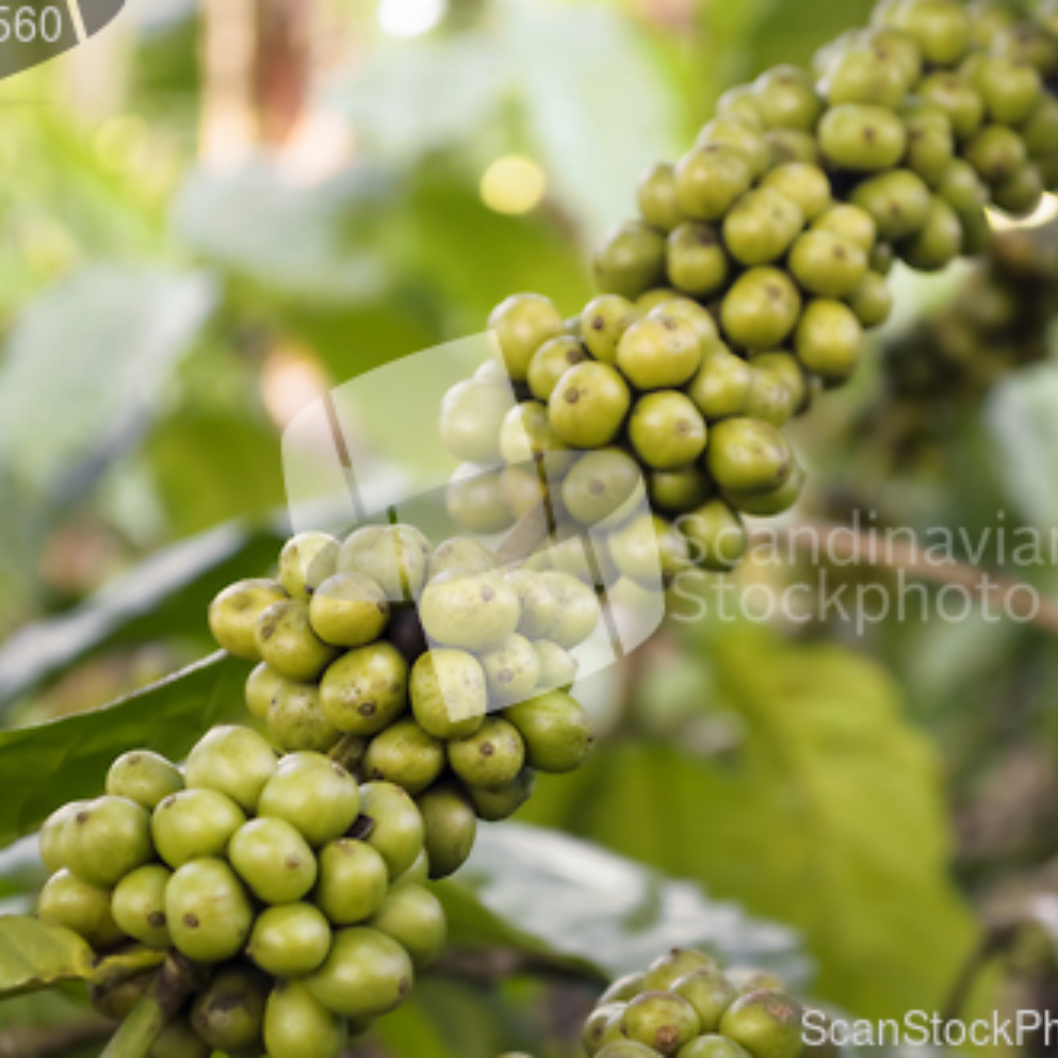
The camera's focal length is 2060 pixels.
Prompt: Could you tell me the width of the green coffee cherry at (209, 912)? I need it in centimeters. Tell me briefly.
Response: I'd estimate 1.3 cm.

Prompt: Work out how far the brown twig at (1002, 586) is from the green coffee cherry at (209, 912). I need it in centimeters. Tell me briefly.
Response: The distance is about 19.1 cm.

Prompt: how far away is the green coffee cherry at (209, 912) from the camera in this shot
I need it in centimeters. Tell me briefly.
Response: Depth: 25.5 cm.

